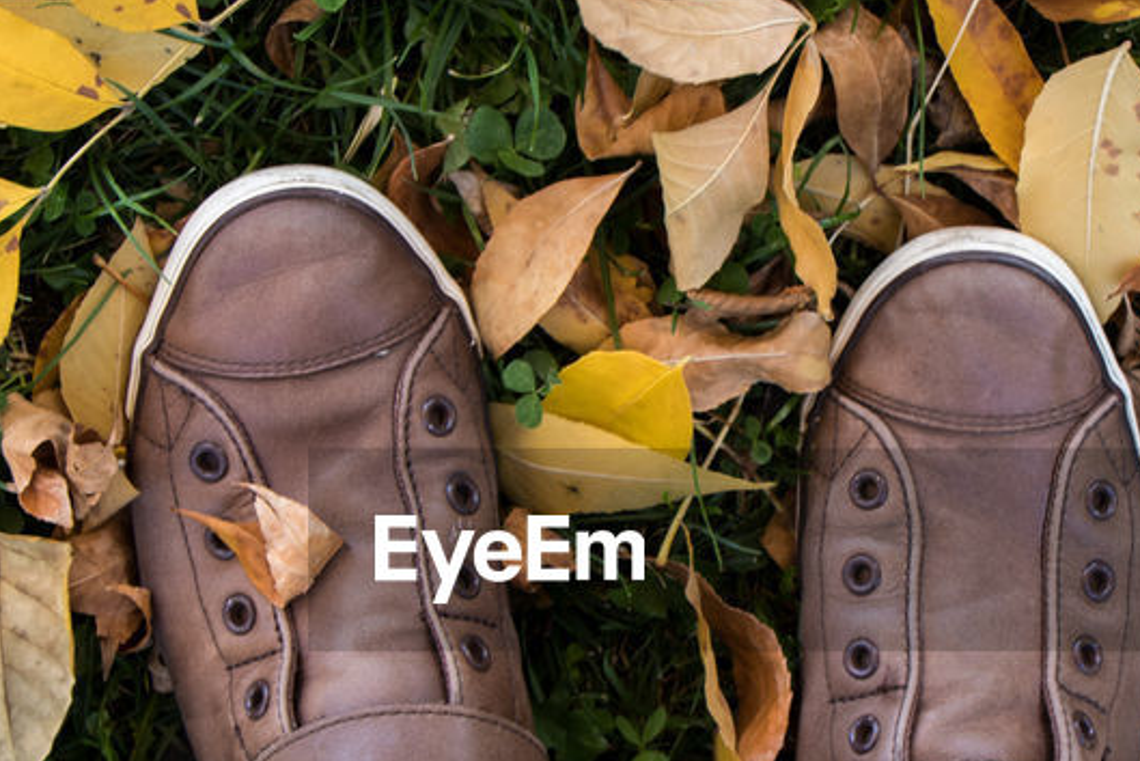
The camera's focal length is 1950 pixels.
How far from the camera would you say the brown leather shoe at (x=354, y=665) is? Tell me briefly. Estimated at 59.0 centimeters.
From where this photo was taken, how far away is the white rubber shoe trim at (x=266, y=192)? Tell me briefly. 56.8 centimeters, roughly.
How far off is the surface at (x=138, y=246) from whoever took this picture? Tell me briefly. It's roughly 57.2 centimeters from the lens.
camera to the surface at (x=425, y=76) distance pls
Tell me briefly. Estimated at 56.6 centimeters.
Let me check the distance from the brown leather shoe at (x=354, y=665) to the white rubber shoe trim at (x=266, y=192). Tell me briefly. Straight line: 14.2 centimeters.
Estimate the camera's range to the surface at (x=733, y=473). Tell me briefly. Its depth is about 59.4 centimeters.
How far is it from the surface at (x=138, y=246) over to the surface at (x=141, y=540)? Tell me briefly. About 9.0 centimeters, straight-line.
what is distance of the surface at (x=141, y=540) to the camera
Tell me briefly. Estimated at 59.7 centimeters.
